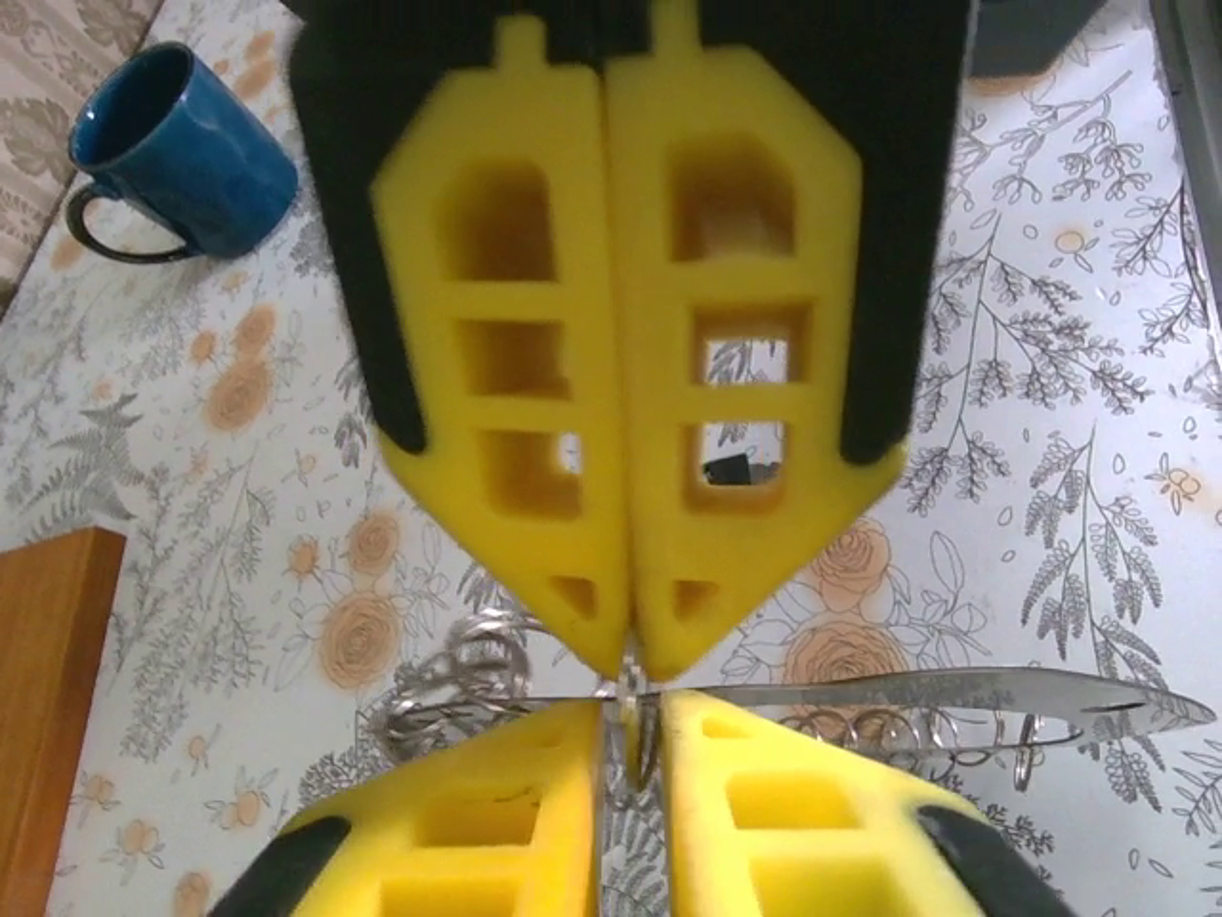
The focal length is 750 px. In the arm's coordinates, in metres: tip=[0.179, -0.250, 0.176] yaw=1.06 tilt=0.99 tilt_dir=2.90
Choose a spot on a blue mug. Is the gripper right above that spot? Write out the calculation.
Blue mug: pixel (167, 142)
Where the gripper would land: (829, 797)
Error right in the picture: about -0.277 m
Error up in the picture: about 0.310 m
Picture right, in the arm's axes = (cos(yaw), sin(yaw)) = (cos(1.06), sin(1.06)) = (0.489, 0.872)
Picture up, in the arm's axes = (-sin(yaw), cos(yaw)) = (-0.872, 0.489)
Move = error right * picture right + error up * picture up = -0.277 * (0.489, 0.872) + 0.310 * (-0.872, 0.489) = (-0.406, -0.090) m
New position = tip + move = (0.179, -0.250) + (-0.406, -0.090) = (-0.227, -0.340) m
Length of the move = sqrt((-0.406)^2 + (-0.090)^2) = 0.416 m
Lined up (within 0.02 m)? 0.416 >= 0.02, so no
